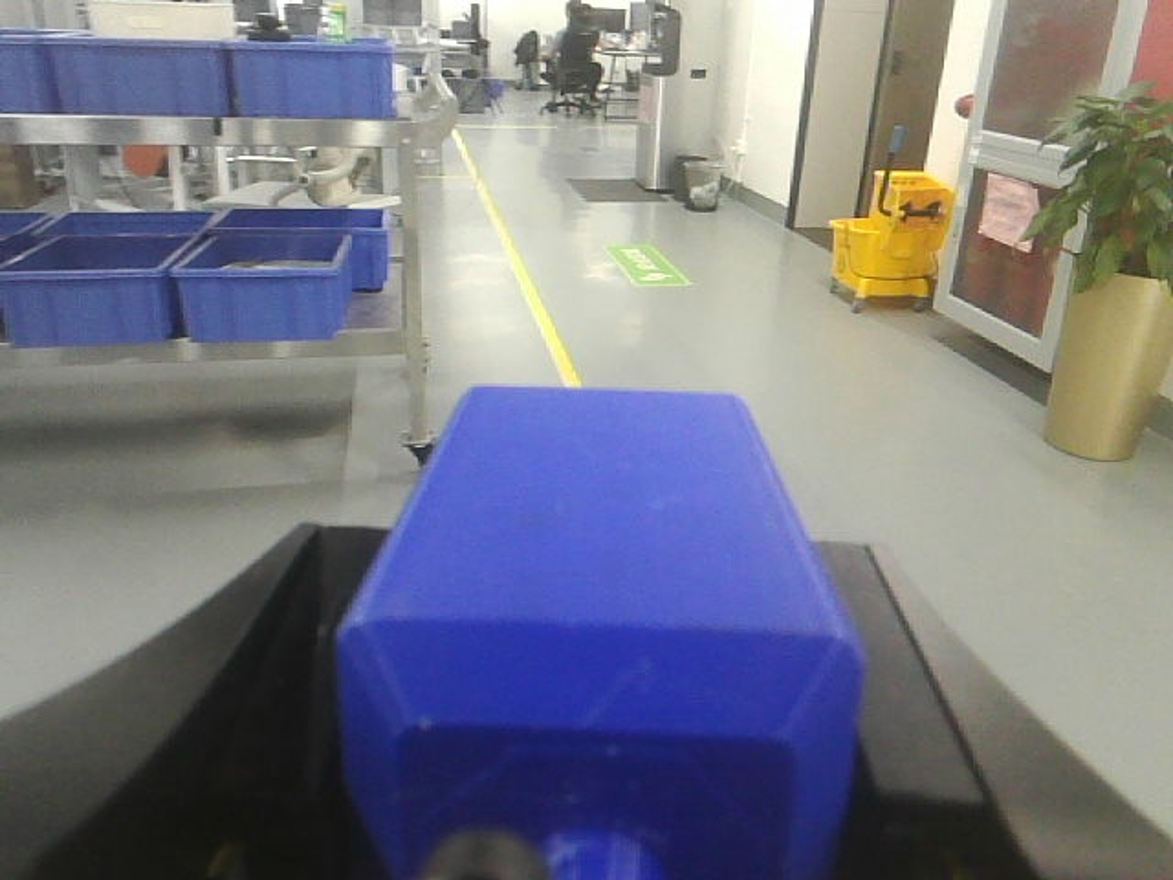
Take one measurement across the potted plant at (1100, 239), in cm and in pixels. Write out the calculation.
Actual size ≈ 92.8 cm
Opposite edges: (1100, 96), (1100, 461)
Size in pixels = 461 − 96 = 365 px
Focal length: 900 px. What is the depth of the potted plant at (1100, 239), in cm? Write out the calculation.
Distance from the camera = focal length × actual size / size in pixels = 900 × 92.8 / 365 = 228.8 cm
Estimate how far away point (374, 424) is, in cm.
260.5
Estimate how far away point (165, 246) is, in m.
2.154
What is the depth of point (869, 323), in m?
3.482
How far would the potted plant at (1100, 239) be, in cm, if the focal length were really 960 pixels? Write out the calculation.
Distance from the camera = focal length × actual size / size in pixels = 960 × 92.8 / 365 = 244.1 cm
